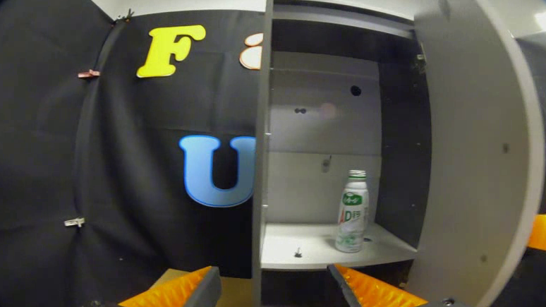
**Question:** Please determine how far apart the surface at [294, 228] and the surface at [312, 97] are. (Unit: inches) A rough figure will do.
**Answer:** They're about 20 in apart.

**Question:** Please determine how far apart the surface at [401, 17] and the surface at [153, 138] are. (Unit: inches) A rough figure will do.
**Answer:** They're about 40 in apart.

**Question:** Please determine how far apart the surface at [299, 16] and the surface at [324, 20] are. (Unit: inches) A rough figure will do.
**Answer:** They're about 2 in apart.

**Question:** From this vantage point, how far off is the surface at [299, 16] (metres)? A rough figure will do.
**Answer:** 0.44 m or so.

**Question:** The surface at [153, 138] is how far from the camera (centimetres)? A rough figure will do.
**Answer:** I'd say 88 cm.

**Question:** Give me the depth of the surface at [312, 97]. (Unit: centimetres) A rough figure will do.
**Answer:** Somewhere near 74 cm.

